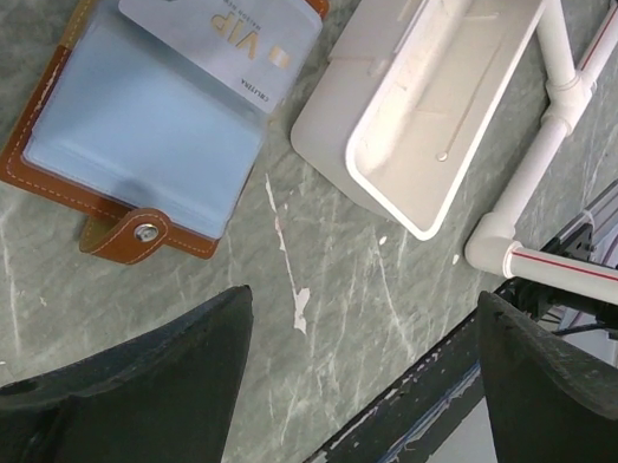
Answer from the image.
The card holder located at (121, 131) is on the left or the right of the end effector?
left
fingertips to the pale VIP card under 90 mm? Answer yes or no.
No.
